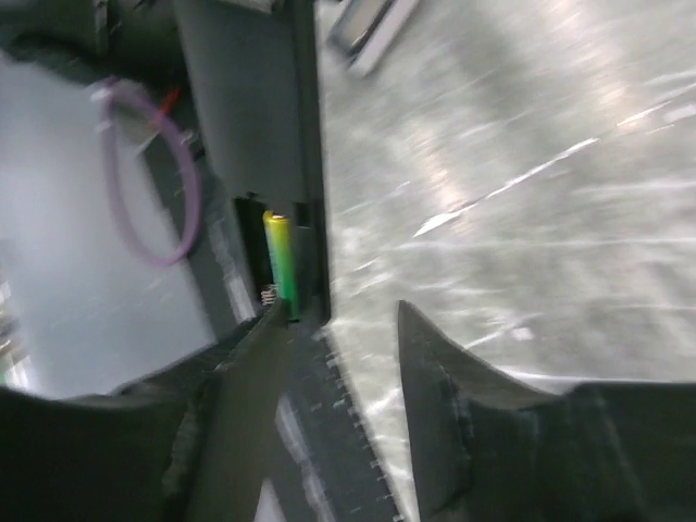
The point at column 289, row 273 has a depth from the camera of 13.2 centimetres.
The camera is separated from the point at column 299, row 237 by 12.3 centimetres.
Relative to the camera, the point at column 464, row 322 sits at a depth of 27.5 centimetres.
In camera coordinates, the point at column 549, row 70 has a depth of 24.0 centimetres.
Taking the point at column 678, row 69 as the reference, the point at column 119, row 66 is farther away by 12.5 centimetres.
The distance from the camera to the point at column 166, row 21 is 35.9 centimetres.
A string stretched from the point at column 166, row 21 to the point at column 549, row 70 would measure 31.0 centimetres.
